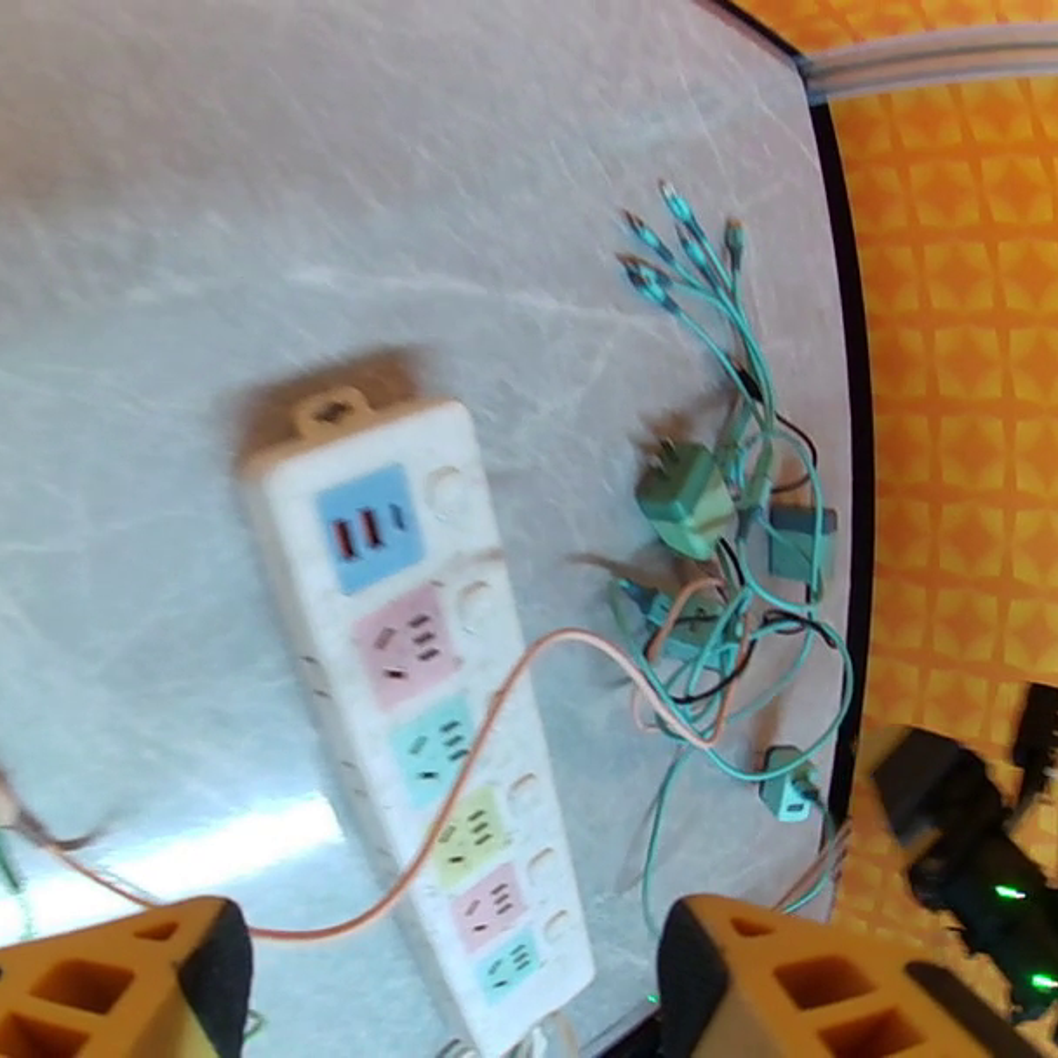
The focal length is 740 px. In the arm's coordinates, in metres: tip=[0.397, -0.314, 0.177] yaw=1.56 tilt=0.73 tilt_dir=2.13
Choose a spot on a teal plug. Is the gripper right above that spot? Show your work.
Teal plug: at (683, 493)
Where the gripper would land: (140, 667)
Offset right in the image ≈ 0.238 m
Offset up in the image ≈ 0.055 m
Image right, in the arm's axes = (cos(yaw), sin(yaw)) = (cos(1.56), sin(1.56)) = (0.011, 1.000)
Image up, in the arm's axes = (-sin(yaw), cos(yaw)) = (-1.000, 0.011)
Move = offset right × image right + offset up × image up = 0.238 × (0.011, 1.000) + 0.055 × (-1.000, 0.011) = (-0.052, 0.239) m
Goal = tip + move = (0.397, -0.314) + (-0.052, 0.239) = (0.345, -0.075) m
Length of the move = √((-0.052)² + 0.239²) = 0.245 m
Lined up (within 0.02 m)? 0.245 ≥ 0.02, so no
